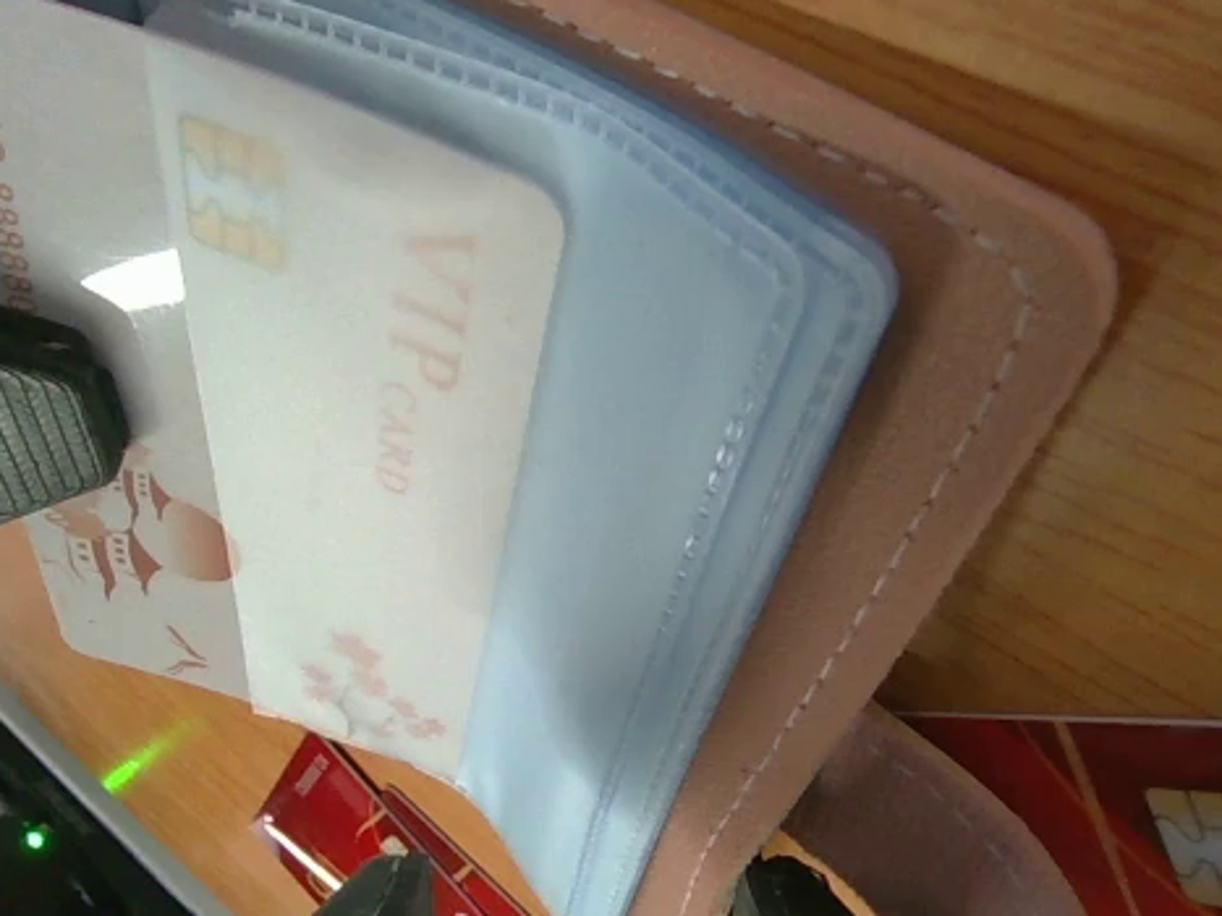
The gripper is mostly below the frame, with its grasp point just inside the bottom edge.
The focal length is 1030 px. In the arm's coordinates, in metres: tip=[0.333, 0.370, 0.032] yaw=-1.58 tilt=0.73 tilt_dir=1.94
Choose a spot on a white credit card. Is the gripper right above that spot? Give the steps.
White credit card: pixel (307, 286)
Where the gripper would land: (629, 855)
Error right in the picture ≈ -0.032 m
Error up in the picture ≈ 0.050 m
Picture right, in the arm's axes = (cos(yaw), sin(yaw)) = (cos(-1.58), sin(-1.58)) = (-0.009, -1.000)
Picture up, in the arm's axes = (-sin(yaw), cos(yaw)) = (1.000, -0.009)
Move = error right × picture right + error up × picture up = -0.032 × (-0.009, -1.000) + 0.050 × (1.000, -0.009) = (0.050, 0.032) m
Goal = tip + move = (0.333, 0.370) + (0.050, 0.032) = (0.383, 0.402) m
Length of the move = √(0.050² + 0.032²) = 0.059 m
Lined up (within 0.02 m)? 0.059 ≥ 0.02, so no
